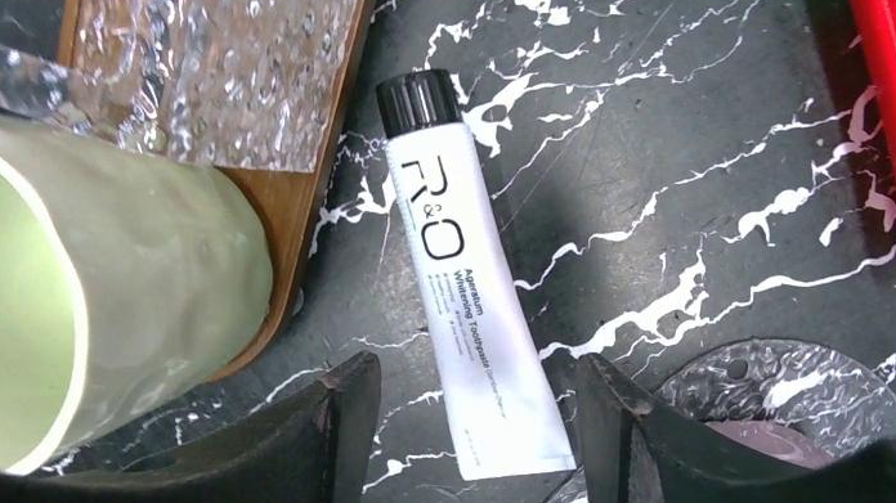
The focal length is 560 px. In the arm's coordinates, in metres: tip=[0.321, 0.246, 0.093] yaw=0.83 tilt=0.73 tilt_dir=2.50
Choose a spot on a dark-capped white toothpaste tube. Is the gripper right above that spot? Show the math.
Dark-capped white toothpaste tube: pixel (474, 281)
Spot straight below the gripper: (495, 324)
Error right in the image ≈ -0.007 m
Error up in the image ≈ 0.017 m
Image right, in the arm's axes = (cos(yaw), sin(yaw)) = (cos(0.83), sin(0.83)) = (0.675, 0.738)
Image up, in the arm's axes = (-sin(yaw), cos(yaw)) = (-0.738, 0.675)
Move = error right * image right + error up * image up = -0.007 * (0.675, 0.738) + 0.017 * (-0.738, 0.675) = (-0.017, 0.006) m
Target = tip + move = (0.321, 0.246) + (-0.017, 0.006) = (0.304, 0.252) m
Length of the move = sqrt((-0.017)^2 + 0.006^2) = 0.018 m
Lined up (within 0.02 m)? 0.018 < 0.02, so yes
